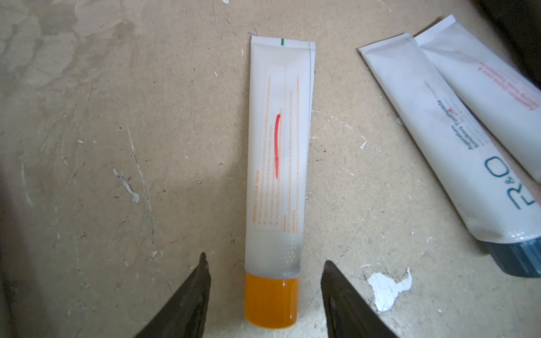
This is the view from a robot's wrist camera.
Q1. How would the gripper need to translate, in its own coordinates, for its tips to touch the orange-capped tube at (278, 160) (cm)?
A1. right: 0.5 centimetres; up: 4.3 centimetres; forward: 3.4 centimetres

Q2. How would the gripper need to translate, in its own coordinates, for its tips to touch the red-lettered tube at (486, 87) (cm)?
A2. right: 16.1 centimetres; up: 7.4 centimetres; forward: 8.7 centimetres

